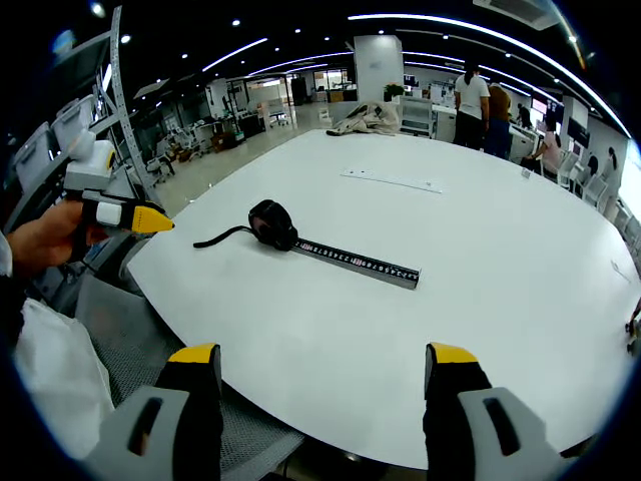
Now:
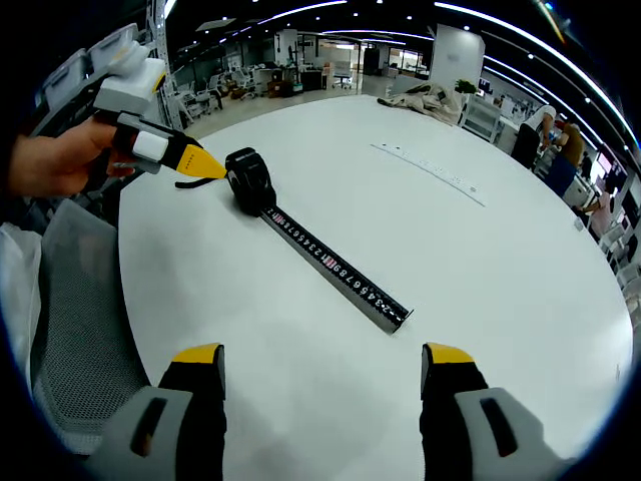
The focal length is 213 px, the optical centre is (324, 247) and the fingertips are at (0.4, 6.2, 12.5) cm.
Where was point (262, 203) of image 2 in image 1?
[291, 239]
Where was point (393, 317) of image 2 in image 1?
[411, 278]
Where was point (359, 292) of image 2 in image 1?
[384, 271]
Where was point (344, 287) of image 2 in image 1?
[373, 272]
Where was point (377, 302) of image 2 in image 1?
[397, 273]
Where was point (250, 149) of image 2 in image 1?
[269, 201]
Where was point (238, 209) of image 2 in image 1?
[271, 249]
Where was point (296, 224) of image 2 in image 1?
[323, 246]
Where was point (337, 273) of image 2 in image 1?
[365, 266]
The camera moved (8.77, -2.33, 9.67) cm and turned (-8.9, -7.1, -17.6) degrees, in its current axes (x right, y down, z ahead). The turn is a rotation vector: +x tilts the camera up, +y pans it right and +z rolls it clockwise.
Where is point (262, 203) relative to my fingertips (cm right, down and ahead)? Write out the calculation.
Same point in image 1: (291, 239)
Lens distortion: small
Corrected for the turn = (291, 239) rotated by (8.9, 7.1, 17.6) degrees = (326, 200)
Disparity in x = 326 − 262 = 64 px
Pixels from centre = 326 − 324 = 2 px
Depth = (focal length × move right − pixels from centre × move ahead) ÷ disparity = (213 × 8.77 − 2 × 9.67) ÷ 64 = (1868.01 − 19.34) ÷ 64 = 1848.67 ÷ 64 = 28.9 cm
Right of the camera ≈ -8.7 cm
Down from the camera ≈ -6.2 cm
From the fingertips = (right, down, depth) − fingertips = (-8.7, -6.2, 28.9) − (0.4, 6.2, 12.5) = (-9.1, -12.4, 16.4) cm
Between the fingers? no
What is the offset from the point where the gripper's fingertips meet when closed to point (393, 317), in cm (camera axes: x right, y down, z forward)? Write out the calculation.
Same point in image 1: (411, 278)
Lens distortion: small
Corrected for the turn = (411, 278) rotated by (8.9, 7.1, 17.6) degrees = (432, 276)
Disparity in y = 276 − 317 = -41 px
Pixels from centre = 276 − 247 = 29 px
Depth = (focal length × move down − pixels from centre × move ahead) ÷ disparity = (213 × (-2.33) − 29 × 9.67) ÷ (-41) = (-496.29 − 280.43) ÷ (-41) = -776.72 ÷ (-41) = 18.9 cm
Right of the camera ≈ 6.7 cm
Down from the camera ≈ 6.7 cm
From the fingertips = (right, down, depth) − fingertips = (6.7, 6.7, 18.9) − (0.4, 6.2, 12.5) = (6.3, 0.5, 6.4) cm
Between the fingers? no
